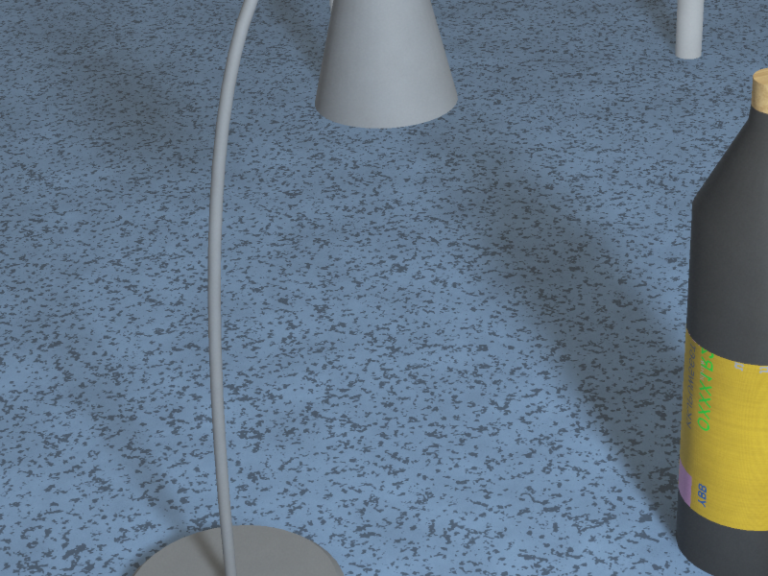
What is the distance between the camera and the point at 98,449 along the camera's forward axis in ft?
3.79

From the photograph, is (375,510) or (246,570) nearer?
(246,570)

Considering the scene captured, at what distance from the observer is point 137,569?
3.312 ft

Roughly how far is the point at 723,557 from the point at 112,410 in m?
0.46

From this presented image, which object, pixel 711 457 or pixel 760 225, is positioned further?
pixel 711 457

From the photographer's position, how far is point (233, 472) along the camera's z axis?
1.12 metres

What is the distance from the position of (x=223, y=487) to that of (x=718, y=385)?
0.29 metres

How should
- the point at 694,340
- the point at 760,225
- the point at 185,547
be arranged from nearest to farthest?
1. the point at 760,225
2. the point at 694,340
3. the point at 185,547

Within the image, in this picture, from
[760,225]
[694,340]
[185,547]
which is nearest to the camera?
[760,225]

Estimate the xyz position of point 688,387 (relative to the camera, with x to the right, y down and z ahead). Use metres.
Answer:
(0.180, 0.059, 0.968)

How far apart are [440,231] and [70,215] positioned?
1.121 ft

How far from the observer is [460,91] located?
1714 mm

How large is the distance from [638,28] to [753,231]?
1.01 m

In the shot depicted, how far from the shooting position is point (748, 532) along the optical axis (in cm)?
97.7

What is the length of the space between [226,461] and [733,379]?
294 mm

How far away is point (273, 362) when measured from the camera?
124.9cm

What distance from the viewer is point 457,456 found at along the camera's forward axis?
1128 mm

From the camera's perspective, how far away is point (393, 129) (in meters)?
1.64

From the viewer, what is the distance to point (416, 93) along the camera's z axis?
2.982 ft

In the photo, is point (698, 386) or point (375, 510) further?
point (375, 510)

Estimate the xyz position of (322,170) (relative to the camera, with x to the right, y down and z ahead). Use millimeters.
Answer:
(-59, -112, 1555)

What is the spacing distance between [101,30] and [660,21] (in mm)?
654

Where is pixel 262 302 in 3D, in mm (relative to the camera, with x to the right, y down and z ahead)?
(-99, 12, 1332)
